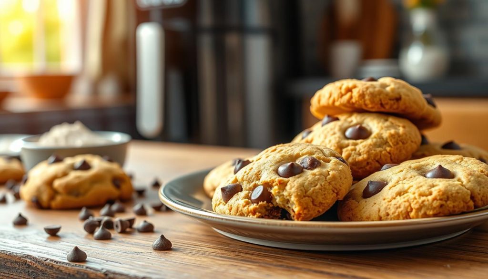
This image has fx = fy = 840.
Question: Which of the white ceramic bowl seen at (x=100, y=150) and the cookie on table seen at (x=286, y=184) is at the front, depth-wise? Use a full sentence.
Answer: Weighing the white ceramic bowl seen at (x=100, y=150) against the cookie on table seen at (x=286, y=184) for camera distance, the nearer is the cookie on table.

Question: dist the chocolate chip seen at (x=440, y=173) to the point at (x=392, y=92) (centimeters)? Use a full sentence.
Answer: The point at (x=392, y=92) lies at a distance from the chocolate chip seen at (x=440, y=173) of about 7.6 cm.

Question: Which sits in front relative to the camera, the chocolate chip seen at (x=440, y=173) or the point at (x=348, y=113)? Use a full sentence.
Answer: Between the chocolate chip seen at (x=440, y=173) and the point at (x=348, y=113), the one more in the foreground is the chocolate chip seen at (x=440, y=173).

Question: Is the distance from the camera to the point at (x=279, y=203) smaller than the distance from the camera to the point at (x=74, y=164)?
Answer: yep

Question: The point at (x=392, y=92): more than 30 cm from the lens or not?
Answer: yep

